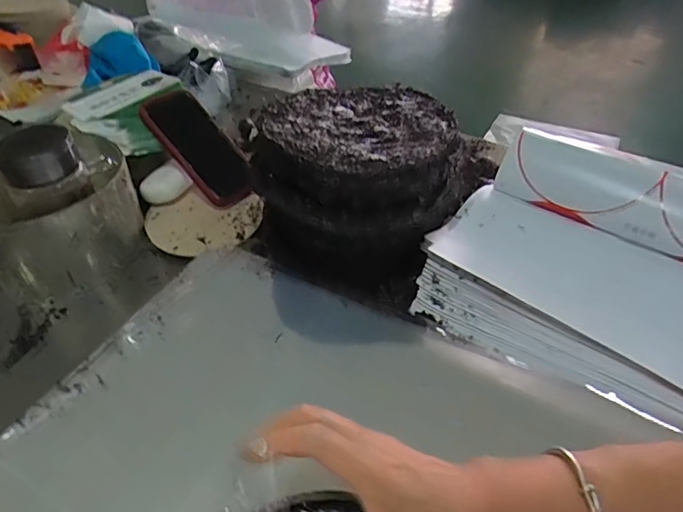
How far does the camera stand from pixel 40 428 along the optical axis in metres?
0.417

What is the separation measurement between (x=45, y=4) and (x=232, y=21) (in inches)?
15.86

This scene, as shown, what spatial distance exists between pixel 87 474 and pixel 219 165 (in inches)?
15.40

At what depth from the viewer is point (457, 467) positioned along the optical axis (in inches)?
11.53

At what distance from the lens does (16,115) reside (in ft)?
2.842

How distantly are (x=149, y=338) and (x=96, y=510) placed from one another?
6.20 inches

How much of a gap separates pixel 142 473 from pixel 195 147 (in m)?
0.403

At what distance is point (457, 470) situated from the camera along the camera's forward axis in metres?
0.290

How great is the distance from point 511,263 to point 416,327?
0.146m

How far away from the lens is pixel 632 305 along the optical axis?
21.20 inches

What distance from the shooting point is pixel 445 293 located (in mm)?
508

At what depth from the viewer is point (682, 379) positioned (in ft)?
1.790

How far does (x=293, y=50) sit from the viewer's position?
1284 millimetres

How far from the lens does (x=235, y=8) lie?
132.7 centimetres

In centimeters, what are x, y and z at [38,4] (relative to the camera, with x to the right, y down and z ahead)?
(-64.6, -53.5, 110.0)

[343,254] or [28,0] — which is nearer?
[343,254]

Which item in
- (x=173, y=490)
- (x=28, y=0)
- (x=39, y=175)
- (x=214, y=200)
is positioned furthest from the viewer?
(x=28, y=0)

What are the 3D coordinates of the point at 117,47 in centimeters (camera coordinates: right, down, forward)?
(-37.5, -34.9, 86.4)

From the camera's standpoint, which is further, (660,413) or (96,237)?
(96,237)

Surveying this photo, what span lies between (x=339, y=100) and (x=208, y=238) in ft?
0.722

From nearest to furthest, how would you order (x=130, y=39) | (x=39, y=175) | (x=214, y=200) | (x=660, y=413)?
1. (x=660, y=413)
2. (x=39, y=175)
3. (x=214, y=200)
4. (x=130, y=39)

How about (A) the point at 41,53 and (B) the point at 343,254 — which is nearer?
(B) the point at 343,254

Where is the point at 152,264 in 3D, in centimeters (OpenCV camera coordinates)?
(-21.8, 1.0, 59.6)
